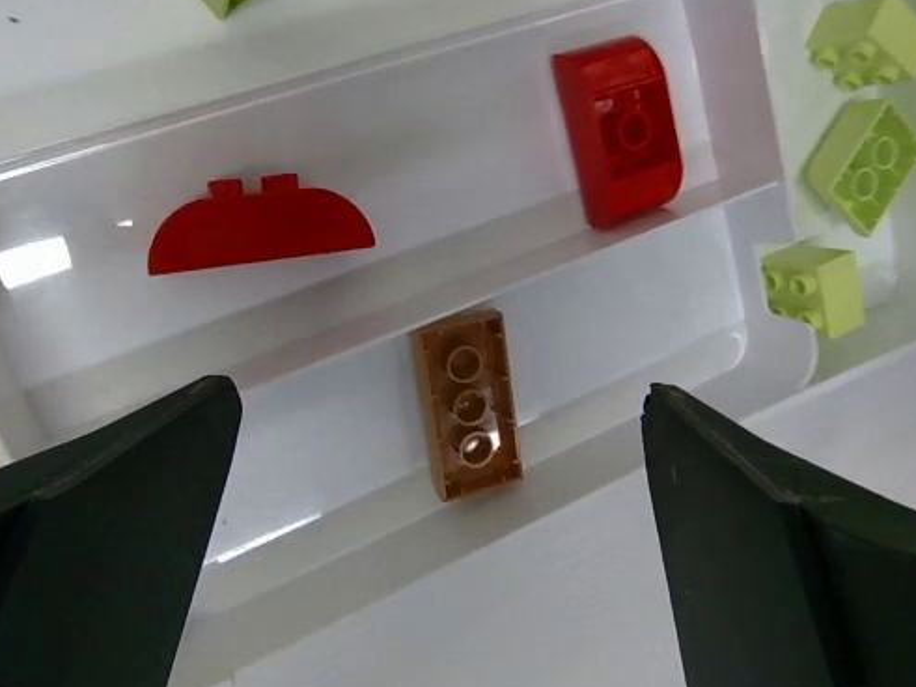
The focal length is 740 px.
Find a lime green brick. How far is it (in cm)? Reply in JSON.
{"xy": [810, 280], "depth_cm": 28.7}
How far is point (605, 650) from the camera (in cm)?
31.9
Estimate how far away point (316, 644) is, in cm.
26.8
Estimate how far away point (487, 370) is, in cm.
26.2
